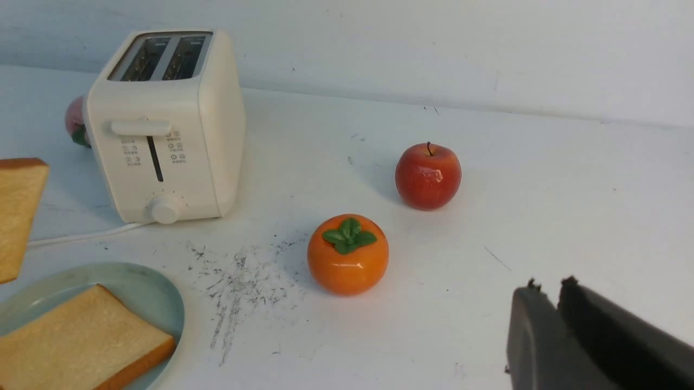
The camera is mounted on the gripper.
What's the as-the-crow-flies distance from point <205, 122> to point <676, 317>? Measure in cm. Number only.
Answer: 50.3
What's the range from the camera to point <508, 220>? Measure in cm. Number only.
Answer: 60.2
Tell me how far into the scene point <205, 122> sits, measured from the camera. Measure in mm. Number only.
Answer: 497
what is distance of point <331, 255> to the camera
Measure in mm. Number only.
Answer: 473
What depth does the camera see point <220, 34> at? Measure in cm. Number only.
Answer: 61.3
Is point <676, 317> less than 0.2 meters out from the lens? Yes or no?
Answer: no
